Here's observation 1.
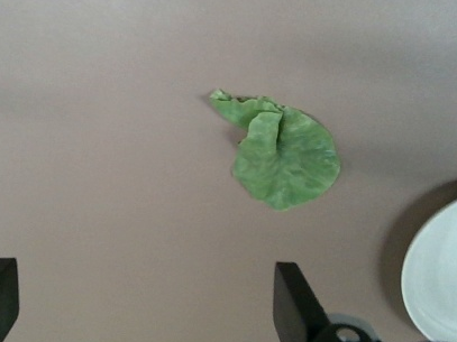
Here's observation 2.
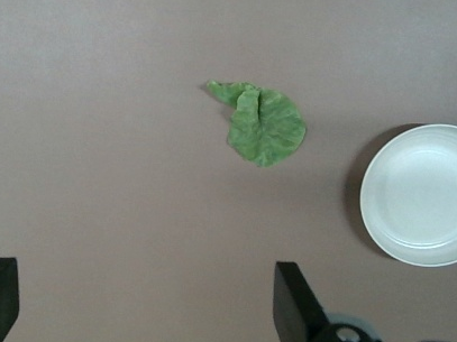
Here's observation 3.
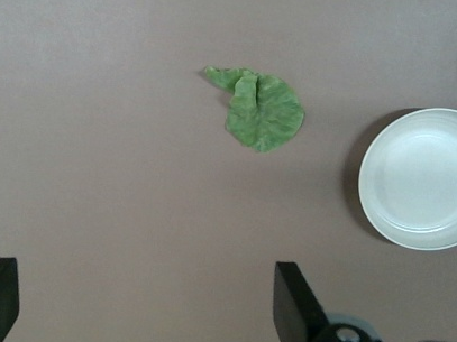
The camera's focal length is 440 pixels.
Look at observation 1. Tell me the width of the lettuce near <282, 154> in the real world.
Somewhere near 9.1 cm.
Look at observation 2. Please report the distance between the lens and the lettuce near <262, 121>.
Maybe 59.9 cm.
